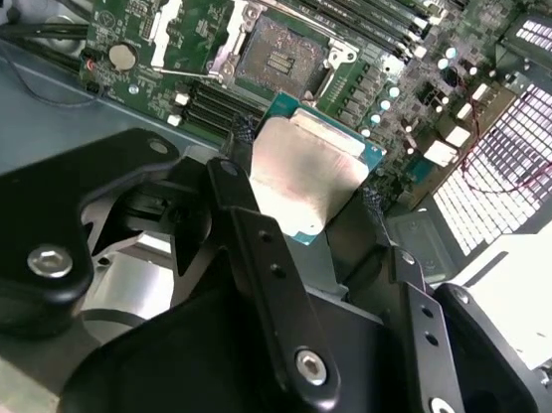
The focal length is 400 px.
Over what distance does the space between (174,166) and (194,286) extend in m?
0.03

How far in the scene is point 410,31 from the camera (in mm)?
292

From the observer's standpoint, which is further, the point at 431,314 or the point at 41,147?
the point at 41,147

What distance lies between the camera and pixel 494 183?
280 millimetres

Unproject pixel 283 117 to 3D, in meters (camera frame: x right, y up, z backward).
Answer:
(0.003, 0.030, -0.134)

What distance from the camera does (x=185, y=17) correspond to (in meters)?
0.29

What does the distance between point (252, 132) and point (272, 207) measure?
0.03m

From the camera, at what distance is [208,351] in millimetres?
64

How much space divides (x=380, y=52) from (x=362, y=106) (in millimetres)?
45

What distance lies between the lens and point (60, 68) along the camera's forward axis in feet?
1.07

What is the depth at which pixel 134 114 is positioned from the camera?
32.9cm

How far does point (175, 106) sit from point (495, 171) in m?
0.25

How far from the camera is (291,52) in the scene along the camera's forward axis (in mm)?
302

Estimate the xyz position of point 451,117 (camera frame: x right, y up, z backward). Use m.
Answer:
(0.143, 0.073, -0.323)

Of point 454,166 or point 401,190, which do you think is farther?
point 401,190

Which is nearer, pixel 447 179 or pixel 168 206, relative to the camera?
pixel 168 206

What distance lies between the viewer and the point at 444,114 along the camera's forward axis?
13.07 inches

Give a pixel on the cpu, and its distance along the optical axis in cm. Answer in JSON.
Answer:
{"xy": [305, 168], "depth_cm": 14.4}
